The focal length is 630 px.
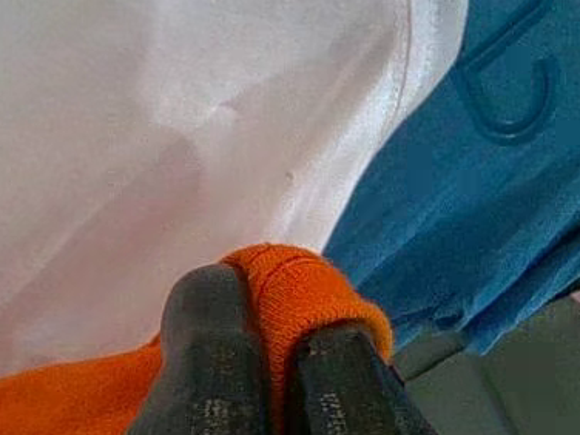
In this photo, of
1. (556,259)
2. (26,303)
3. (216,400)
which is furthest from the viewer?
(556,259)

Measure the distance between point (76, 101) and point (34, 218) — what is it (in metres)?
0.06

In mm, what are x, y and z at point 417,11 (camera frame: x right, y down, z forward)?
(36, -59, 190)

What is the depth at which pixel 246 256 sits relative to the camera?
0.10 meters

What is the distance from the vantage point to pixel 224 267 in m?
0.10

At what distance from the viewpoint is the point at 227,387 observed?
6.6cm

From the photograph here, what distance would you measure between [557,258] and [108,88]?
39.4 cm

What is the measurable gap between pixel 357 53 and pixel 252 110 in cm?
4.2

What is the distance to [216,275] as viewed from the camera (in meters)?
0.09

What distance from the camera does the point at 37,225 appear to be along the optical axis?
25.0cm

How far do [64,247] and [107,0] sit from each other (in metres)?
0.10

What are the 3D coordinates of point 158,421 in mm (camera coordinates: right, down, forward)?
(-14, 22, 63)

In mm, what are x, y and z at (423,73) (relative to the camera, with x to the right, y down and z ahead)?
(40, -43, 200)

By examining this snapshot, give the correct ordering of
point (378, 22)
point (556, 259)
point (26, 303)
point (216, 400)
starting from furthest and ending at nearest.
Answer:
1. point (556, 259)
2. point (26, 303)
3. point (378, 22)
4. point (216, 400)

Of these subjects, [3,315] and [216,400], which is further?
[3,315]

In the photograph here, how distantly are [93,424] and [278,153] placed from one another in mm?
139

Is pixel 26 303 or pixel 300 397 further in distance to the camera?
pixel 26 303

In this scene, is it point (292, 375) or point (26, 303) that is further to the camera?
point (26, 303)

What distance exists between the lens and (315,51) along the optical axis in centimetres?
20.9

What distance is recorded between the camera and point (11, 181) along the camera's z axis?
0.24 meters

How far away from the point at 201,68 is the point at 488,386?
81.3cm

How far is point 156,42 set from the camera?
0.21m

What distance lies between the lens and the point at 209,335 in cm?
7.4
